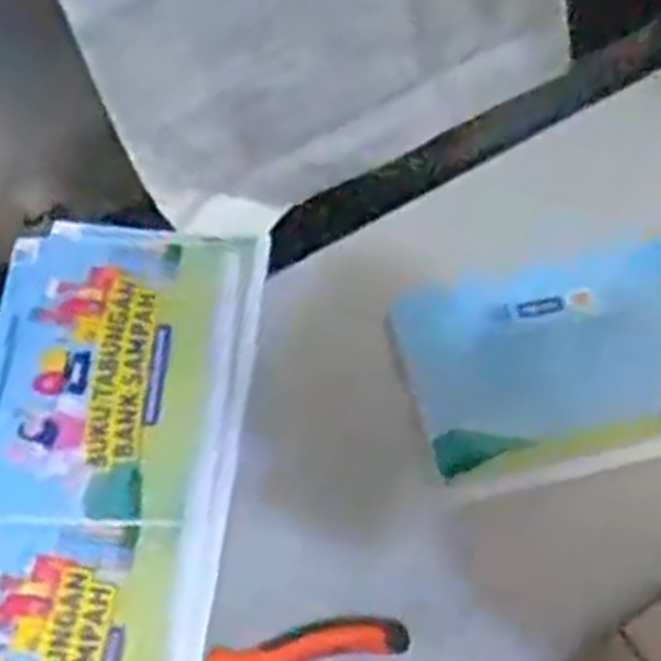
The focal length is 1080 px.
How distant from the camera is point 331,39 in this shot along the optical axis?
639 mm

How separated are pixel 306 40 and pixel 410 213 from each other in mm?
120

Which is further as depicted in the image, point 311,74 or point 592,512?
point 311,74

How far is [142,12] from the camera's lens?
1.853ft

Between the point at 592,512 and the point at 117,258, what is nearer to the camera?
the point at 592,512

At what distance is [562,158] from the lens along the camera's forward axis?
0.608 m

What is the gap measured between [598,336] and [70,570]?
28.4 centimetres

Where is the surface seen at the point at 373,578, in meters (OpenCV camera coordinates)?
(0.020, 0.115, 0.492)

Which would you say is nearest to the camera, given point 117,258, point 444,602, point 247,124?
point 444,602

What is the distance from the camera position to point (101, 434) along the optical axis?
527 millimetres

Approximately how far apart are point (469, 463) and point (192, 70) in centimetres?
26.1

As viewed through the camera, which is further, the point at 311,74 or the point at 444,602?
the point at 311,74

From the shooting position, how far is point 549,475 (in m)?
0.518

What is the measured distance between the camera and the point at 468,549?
19.80 inches

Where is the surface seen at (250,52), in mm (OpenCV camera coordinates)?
(-43, -153, 615)

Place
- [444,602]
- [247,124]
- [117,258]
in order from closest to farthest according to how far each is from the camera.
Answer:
[444,602]
[117,258]
[247,124]

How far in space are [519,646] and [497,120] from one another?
379 millimetres

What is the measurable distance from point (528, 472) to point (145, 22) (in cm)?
29.8

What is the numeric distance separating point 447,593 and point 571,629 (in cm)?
6.1

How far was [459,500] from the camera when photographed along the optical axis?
1.681 ft

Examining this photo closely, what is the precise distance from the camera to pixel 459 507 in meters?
0.511

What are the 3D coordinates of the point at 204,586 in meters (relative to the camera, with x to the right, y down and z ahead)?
(-0.055, 0.113, 0.475)

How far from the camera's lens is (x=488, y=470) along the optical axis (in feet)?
1.698
